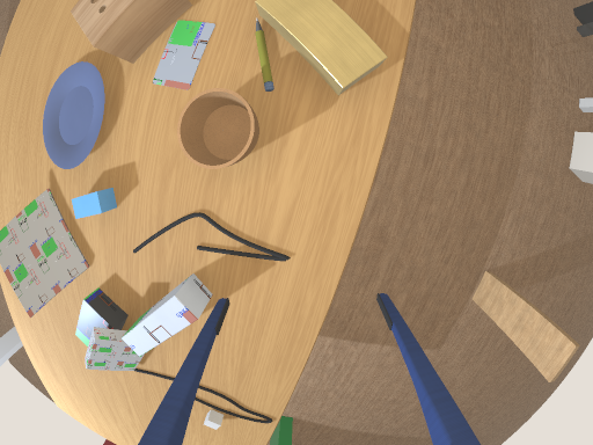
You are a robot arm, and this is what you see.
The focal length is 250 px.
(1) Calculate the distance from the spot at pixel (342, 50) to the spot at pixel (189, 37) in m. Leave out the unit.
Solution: 0.175
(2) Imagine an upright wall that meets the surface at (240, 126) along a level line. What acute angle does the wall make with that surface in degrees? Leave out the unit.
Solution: 90
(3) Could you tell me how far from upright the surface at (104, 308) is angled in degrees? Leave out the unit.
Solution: 1
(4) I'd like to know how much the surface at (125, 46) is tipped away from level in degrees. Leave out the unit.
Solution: 90
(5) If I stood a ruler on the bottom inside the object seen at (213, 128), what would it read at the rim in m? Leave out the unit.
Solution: 0.047
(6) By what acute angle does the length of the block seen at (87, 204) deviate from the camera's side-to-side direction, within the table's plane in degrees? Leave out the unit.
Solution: 7
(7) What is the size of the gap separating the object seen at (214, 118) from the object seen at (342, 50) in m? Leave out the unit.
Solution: 0.075
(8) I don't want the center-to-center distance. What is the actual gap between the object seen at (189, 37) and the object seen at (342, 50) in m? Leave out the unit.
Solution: 0.051
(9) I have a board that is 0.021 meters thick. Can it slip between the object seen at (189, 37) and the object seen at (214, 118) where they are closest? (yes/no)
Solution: yes
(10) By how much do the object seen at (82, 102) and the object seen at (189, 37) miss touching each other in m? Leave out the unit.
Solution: 0.068
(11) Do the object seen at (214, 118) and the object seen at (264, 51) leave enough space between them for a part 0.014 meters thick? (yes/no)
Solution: yes
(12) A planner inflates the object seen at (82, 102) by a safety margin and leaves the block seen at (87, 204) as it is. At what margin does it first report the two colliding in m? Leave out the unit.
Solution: 0.041
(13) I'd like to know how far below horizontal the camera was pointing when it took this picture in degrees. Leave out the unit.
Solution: 75
